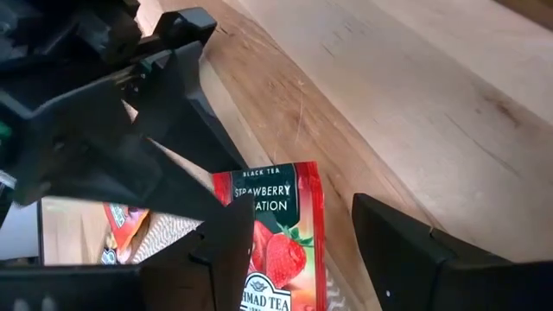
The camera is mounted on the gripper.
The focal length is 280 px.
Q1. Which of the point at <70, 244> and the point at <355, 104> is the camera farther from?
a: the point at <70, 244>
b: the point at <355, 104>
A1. a: the point at <70, 244>

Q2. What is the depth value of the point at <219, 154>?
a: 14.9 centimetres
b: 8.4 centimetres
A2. a: 14.9 centimetres

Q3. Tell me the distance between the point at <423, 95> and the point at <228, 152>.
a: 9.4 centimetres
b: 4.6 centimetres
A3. a: 9.4 centimetres

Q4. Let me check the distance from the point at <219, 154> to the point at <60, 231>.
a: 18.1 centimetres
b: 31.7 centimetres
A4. b: 31.7 centimetres

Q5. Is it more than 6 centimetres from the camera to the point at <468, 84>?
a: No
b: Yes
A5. b: Yes

